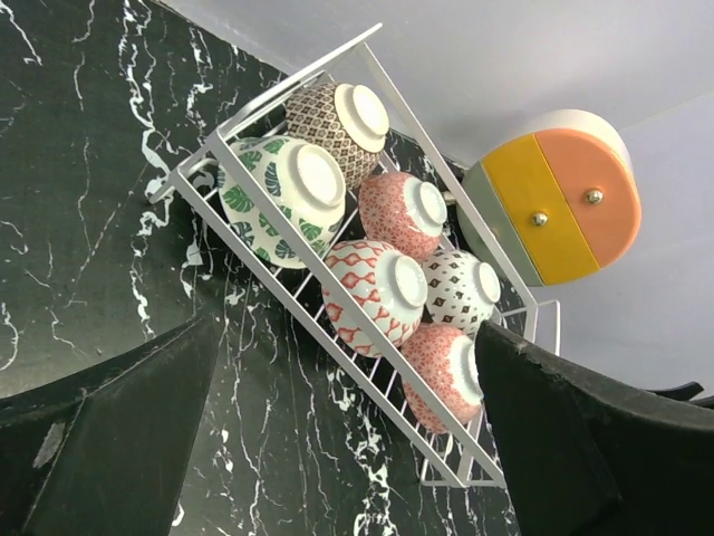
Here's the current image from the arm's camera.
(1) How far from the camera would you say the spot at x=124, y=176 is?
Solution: 335 mm
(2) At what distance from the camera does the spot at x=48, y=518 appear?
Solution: 70 mm
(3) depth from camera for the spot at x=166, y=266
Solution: 338 mm
